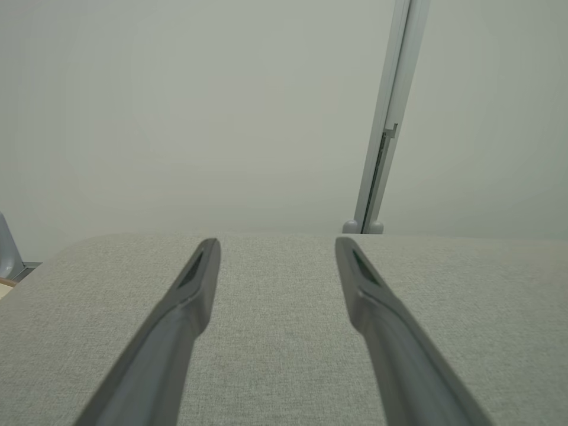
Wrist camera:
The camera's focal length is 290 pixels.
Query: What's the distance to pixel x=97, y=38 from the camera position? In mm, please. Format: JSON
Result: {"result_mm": 591}
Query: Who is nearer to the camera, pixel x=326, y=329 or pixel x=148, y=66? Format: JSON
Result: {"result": "pixel x=326, y=329"}
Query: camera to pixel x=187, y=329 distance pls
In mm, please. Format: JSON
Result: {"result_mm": 74}
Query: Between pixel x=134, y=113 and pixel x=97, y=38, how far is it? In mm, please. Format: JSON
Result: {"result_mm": 155}
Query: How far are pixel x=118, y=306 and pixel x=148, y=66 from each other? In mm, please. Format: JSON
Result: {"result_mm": 538}
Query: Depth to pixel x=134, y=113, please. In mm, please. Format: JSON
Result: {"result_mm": 658}
